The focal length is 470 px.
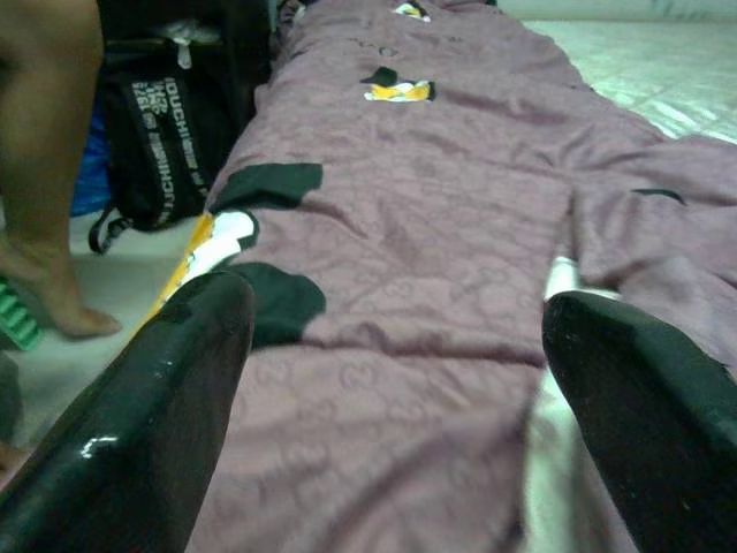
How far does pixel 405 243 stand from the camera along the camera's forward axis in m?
0.287

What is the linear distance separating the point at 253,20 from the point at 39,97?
619 millimetres

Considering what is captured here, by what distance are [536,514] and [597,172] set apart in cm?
30.5

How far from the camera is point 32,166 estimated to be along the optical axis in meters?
0.596

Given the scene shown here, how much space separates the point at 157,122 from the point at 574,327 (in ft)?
3.404

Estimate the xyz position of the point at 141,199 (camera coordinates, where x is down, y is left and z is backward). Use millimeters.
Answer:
(-165, 509, -1019)

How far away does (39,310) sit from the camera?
2.640 ft

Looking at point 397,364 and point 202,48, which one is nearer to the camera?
point 397,364

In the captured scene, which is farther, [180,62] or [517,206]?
[180,62]

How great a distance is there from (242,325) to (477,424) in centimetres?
10.6

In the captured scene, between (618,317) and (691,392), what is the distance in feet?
0.065

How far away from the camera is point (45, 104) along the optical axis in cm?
54.9

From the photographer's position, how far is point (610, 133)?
1.352 feet

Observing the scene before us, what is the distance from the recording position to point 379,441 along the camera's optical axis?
0.518 feet

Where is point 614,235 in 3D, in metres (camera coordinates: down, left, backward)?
(-0.025, -0.150, -0.290)

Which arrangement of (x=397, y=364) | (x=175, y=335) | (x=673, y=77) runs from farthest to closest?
(x=673, y=77)
(x=397, y=364)
(x=175, y=335)

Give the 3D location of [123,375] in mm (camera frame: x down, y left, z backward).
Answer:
(13, 33, -61)

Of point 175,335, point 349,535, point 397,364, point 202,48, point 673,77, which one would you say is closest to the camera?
point 175,335

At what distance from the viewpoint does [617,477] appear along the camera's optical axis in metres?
0.076

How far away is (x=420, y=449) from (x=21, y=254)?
769 millimetres

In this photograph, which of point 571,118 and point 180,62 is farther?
point 180,62

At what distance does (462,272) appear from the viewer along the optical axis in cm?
25.7

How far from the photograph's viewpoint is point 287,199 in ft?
1.105
